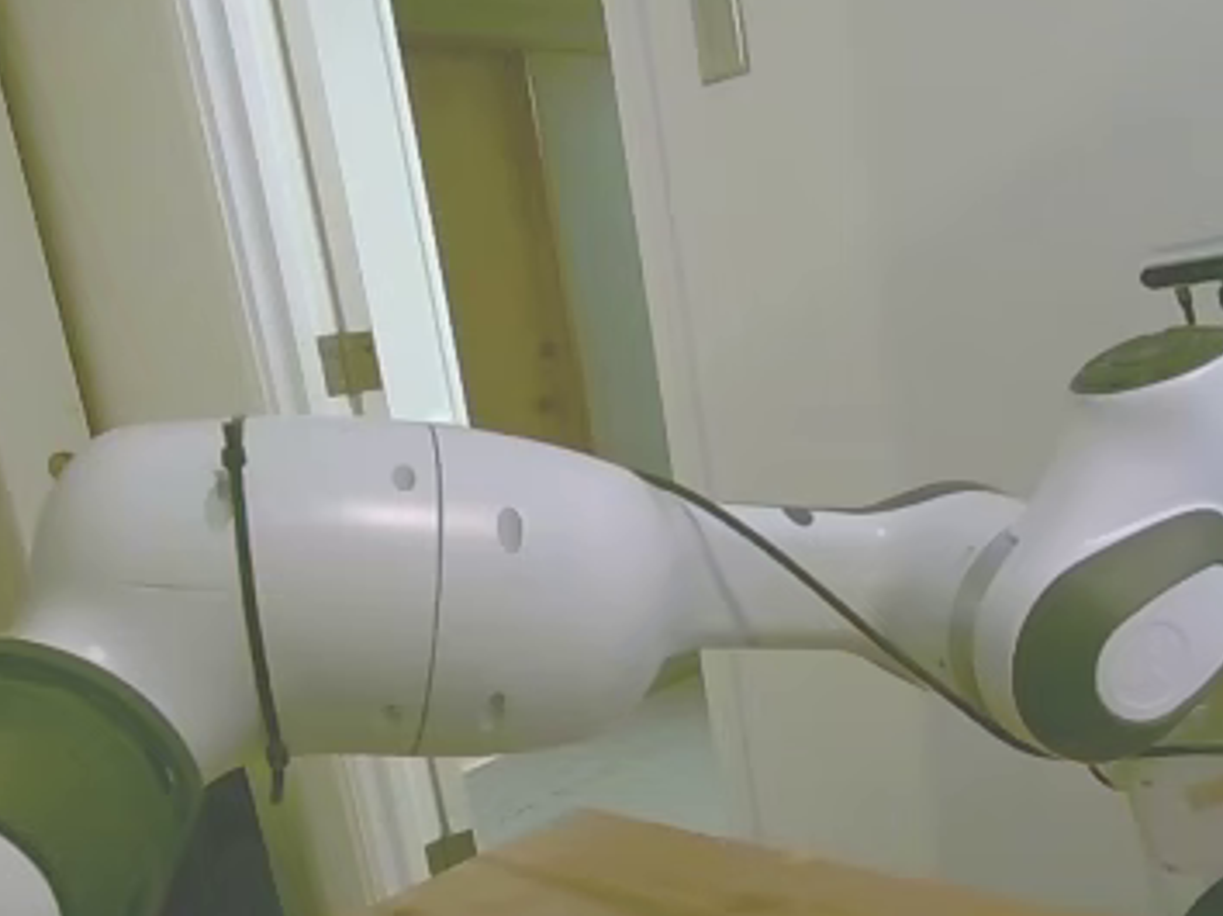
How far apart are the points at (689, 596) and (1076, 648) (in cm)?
15.3
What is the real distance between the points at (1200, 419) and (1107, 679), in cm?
10.3
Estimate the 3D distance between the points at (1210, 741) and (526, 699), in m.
0.336
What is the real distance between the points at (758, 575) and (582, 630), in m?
0.158
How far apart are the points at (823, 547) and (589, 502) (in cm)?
17.3
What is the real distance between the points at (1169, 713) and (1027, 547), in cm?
8.2
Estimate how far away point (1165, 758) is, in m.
0.628
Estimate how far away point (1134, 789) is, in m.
0.642
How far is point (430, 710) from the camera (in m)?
0.415
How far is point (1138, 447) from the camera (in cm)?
51.2
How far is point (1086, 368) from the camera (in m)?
0.541
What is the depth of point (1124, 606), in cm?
49.5
